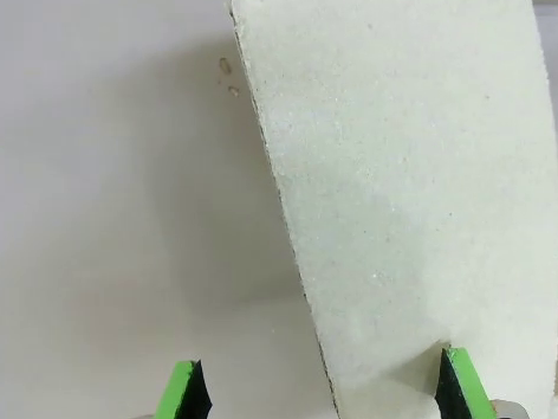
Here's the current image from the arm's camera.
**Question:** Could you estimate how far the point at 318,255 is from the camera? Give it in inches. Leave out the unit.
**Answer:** 5.0

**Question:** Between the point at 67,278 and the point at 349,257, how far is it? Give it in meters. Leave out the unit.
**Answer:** 0.184

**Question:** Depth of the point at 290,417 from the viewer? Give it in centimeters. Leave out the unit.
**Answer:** 27.9

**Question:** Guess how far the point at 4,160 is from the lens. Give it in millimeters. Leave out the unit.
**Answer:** 214

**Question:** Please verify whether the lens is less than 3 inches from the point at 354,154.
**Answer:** no

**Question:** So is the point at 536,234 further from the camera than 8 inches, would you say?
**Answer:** no

